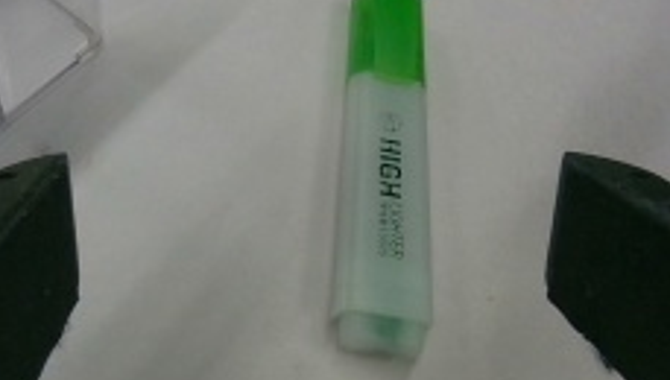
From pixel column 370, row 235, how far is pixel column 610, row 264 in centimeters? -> 8.3
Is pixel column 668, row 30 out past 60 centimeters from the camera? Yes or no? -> no
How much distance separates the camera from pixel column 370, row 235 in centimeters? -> 16.9
